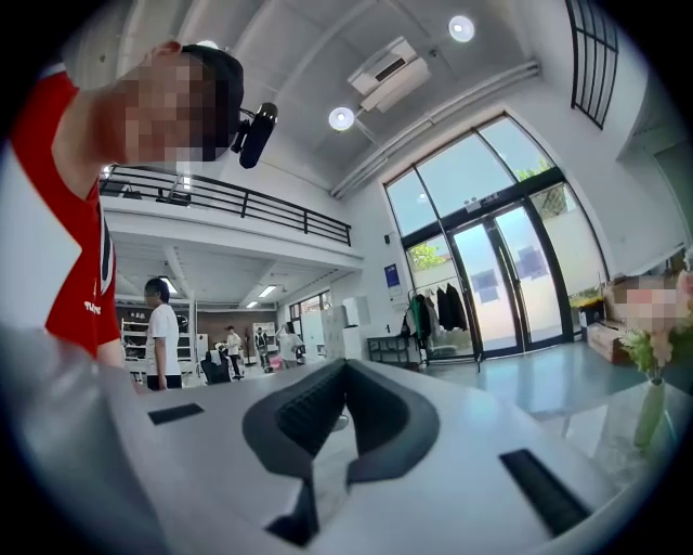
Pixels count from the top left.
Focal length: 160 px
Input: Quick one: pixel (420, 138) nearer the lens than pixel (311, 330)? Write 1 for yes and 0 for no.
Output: 1
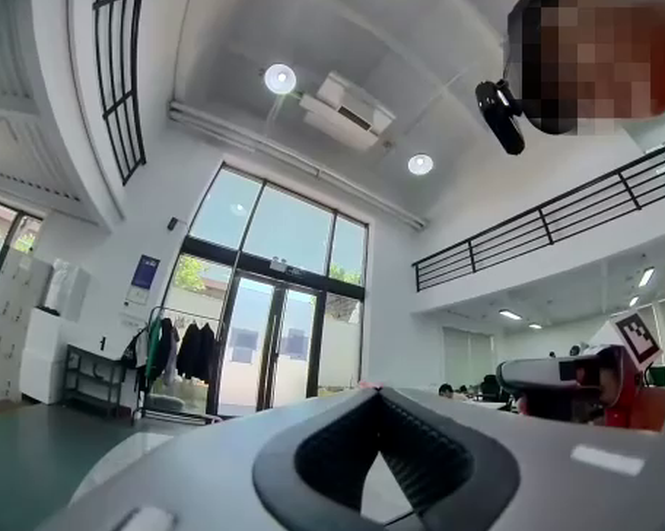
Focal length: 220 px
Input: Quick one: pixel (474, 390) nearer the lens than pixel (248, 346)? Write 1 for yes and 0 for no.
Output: 0
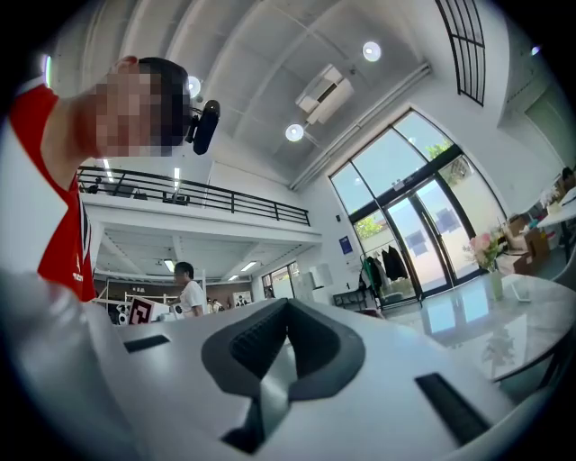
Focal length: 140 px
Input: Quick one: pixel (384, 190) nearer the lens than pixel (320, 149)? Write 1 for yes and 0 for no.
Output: 1
